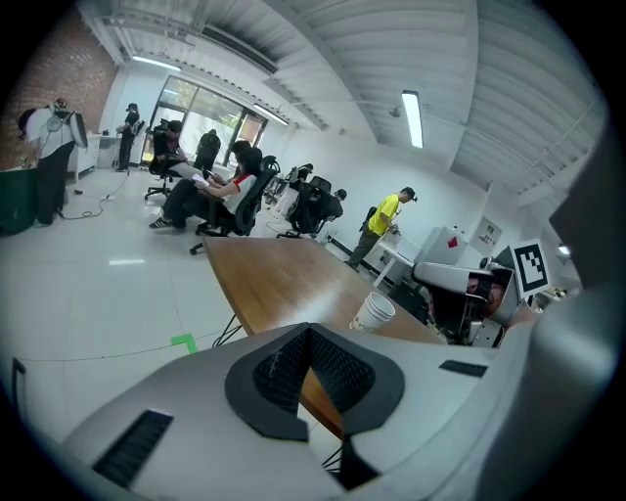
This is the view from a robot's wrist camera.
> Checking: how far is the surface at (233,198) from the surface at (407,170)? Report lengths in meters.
3.47 m
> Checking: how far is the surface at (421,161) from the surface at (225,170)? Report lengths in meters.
4.96 m
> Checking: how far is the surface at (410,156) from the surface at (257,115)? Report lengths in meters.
4.68 m
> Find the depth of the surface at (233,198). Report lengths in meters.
1.12 m
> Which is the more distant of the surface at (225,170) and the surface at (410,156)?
The surface at (225,170)
